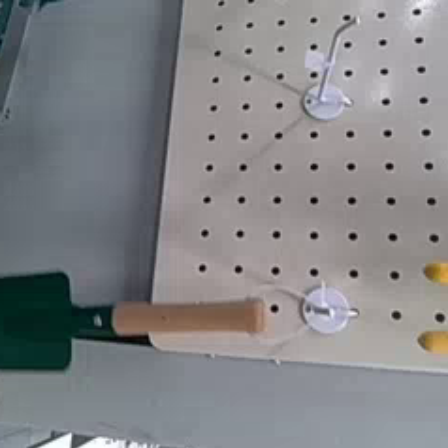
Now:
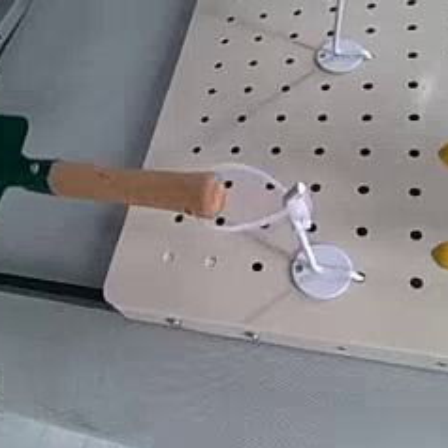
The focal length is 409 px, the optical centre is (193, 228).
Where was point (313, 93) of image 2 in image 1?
[303, 140]
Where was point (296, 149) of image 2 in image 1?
[295, 199]
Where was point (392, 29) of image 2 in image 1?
[367, 72]
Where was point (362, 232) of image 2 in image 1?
[354, 274]
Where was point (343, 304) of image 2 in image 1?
[344, 335]
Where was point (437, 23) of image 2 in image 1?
[405, 68]
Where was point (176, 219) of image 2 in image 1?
[200, 267]
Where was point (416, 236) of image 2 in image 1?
[395, 276]
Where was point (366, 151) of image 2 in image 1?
[352, 200]
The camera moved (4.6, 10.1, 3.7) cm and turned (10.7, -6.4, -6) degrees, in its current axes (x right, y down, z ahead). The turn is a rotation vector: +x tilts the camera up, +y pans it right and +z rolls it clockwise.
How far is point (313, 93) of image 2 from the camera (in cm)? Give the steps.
In image 1: (303, 140)
Lens distortion: small
Corrected for the turn = (303, 140) rotated by (-10.7, 6.4, 6) degrees = (356, 230)
Disparity in y = 230 - 93 = 137 px
Pixels from centre = 230 - 228 = 2 px
Depth = (focal length * move down - pixels from centre * move ahead) / disparity = (409 * 10.1 - 2 * 3.7) / 137 = (4130.9 - 7.4) / 137 = 4123.5 / 137 = 30.1 cm
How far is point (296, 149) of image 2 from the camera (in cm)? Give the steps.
In image 1: (295, 199)
Lens distortion: small
Corrected for the turn = (295, 199) rotated by (-10.7, 6.4, 6) degrees = (345, 290)
Disparity in y = 290 - 149 = 141 px
Pixels from centre = 290 - 228 = 62 px
Depth = (focal length * move down - pixels from centre * move ahead) / disparity = (409 * 10.1 - 62 * 3.7) / 141 = (4130.9 - 229.4) / 141 = 3901.5 / 141 = 27.7 cm
